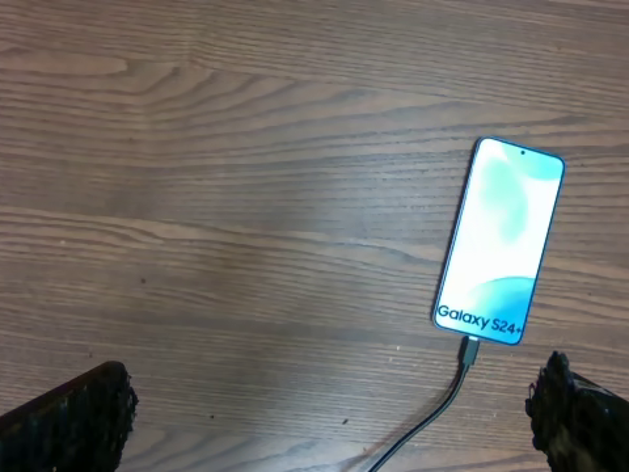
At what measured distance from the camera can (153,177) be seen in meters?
0.337

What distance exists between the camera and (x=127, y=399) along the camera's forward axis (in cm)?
9.7

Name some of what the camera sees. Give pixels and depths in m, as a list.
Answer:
- phone (499, 241): 0.331 m

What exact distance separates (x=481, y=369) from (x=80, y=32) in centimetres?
41.4

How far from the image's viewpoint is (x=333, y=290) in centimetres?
33.8

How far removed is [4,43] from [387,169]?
1.015 ft

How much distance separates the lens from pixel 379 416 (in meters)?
0.337

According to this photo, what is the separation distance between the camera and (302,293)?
1.107ft

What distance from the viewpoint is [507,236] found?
13.02 inches

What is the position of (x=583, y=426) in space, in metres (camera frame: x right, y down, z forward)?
(0.051, 0.036, 0.077)

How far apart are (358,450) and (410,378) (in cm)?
7.1

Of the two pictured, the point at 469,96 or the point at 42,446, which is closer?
the point at 42,446

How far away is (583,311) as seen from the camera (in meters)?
0.339

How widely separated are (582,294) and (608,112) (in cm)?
15.5

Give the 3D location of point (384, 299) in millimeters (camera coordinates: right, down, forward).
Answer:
(56, 51, 338)

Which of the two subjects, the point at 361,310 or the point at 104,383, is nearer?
the point at 104,383

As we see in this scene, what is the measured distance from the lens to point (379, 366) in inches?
13.29
